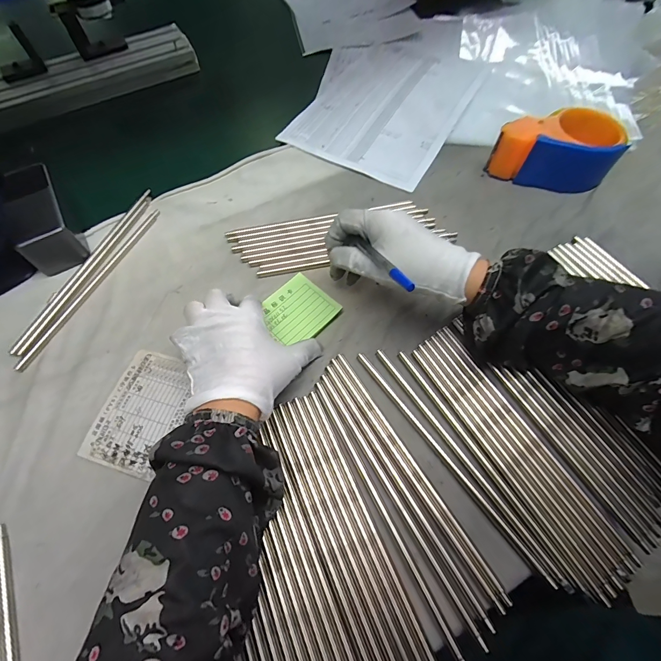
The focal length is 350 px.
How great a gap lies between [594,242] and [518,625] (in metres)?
0.371

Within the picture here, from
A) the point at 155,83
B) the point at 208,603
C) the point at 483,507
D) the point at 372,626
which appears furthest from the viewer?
the point at 155,83

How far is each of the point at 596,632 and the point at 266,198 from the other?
0.486m

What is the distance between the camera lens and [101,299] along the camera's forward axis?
0.384m

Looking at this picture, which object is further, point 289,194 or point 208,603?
point 289,194

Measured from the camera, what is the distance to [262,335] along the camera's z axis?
11.58 inches

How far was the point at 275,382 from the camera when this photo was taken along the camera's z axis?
27.4 centimetres

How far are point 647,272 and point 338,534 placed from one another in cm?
41.3

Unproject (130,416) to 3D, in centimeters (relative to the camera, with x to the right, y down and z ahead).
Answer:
(-18.3, 7.9, 32.0)

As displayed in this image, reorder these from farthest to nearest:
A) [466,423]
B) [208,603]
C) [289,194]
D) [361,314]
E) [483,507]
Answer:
[289,194]
[361,314]
[466,423]
[483,507]
[208,603]

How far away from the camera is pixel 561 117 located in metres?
0.407

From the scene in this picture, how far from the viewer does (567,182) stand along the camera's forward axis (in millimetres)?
426

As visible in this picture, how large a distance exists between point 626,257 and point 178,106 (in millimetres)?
782

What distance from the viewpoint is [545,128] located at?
0.399 metres

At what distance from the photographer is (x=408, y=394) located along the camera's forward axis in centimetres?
32.2

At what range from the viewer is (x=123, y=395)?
33.0cm

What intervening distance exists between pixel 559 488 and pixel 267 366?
0.825ft

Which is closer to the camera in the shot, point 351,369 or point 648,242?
point 351,369

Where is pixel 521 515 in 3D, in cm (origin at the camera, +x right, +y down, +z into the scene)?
(14.9, 14.5, 27.3)

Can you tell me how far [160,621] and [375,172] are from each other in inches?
18.59

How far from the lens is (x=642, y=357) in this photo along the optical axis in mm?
228

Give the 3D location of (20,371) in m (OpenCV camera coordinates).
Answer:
(-0.309, 0.040, 0.348)

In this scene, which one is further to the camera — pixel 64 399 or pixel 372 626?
pixel 64 399
